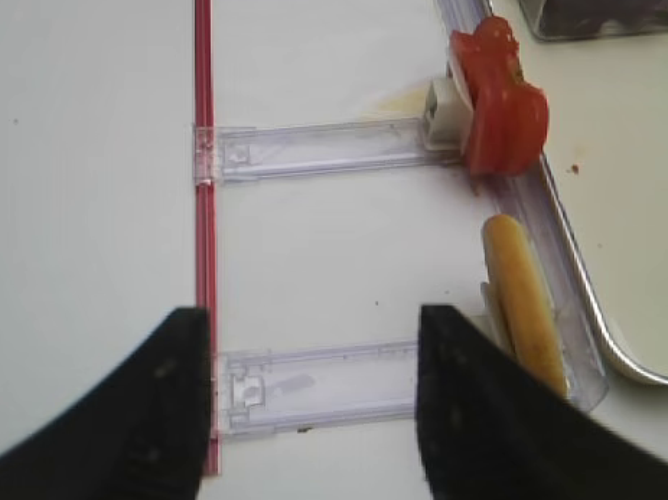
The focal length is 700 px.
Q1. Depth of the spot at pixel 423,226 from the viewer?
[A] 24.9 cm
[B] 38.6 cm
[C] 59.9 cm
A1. [B] 38.6 cm

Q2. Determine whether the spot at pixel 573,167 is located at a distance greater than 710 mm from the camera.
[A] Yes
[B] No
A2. [B] No

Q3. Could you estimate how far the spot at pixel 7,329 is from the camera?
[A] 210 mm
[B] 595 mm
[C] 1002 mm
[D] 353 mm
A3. [D] 353 mm

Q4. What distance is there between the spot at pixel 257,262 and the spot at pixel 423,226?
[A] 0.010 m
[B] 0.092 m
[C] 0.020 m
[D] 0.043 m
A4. [B] 0.092 m

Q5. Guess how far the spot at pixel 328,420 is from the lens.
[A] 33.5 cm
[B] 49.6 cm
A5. [A] 33.5 cm

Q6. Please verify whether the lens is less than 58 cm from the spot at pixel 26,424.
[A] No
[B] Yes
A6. [B] Yes

